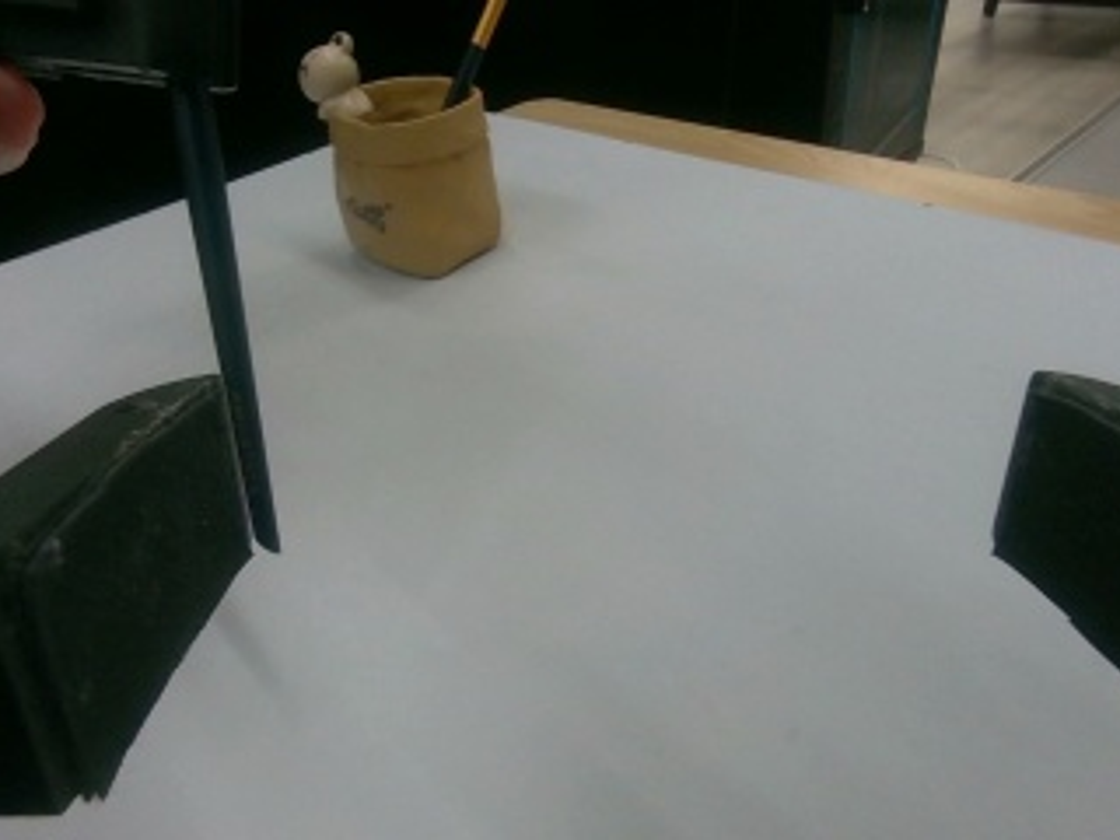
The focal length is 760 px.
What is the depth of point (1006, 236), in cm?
34.9
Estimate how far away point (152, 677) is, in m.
0.069
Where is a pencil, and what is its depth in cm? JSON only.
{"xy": [467, 75], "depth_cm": 35.7}
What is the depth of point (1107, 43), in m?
2.862
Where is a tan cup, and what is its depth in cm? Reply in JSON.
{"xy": [414, 169], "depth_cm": 34.3}
